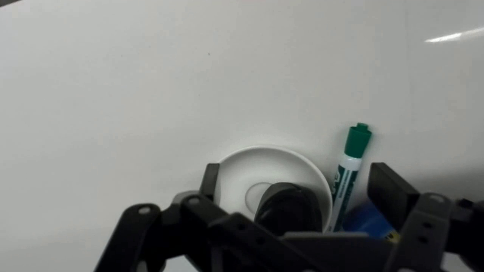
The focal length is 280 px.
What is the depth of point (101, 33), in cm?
23.7
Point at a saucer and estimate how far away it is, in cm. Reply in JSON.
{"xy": [234, 178], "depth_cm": 25.6}
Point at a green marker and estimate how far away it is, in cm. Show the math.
Pixel: (345, 181)
Edges: (336, 173), (355, 180)
Apparent size = √((355 - 336)² + (180 - 173)²) = 20 px
Physical size ≈ 1.7 cm
Distance = focal length · physical size / apparent size = 280 · 1.7 / 20 = 23.8 cm
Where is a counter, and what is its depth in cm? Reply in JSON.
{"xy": [113, 94], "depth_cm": 25.3}
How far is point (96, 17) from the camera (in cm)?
23.3
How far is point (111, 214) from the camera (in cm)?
29.8
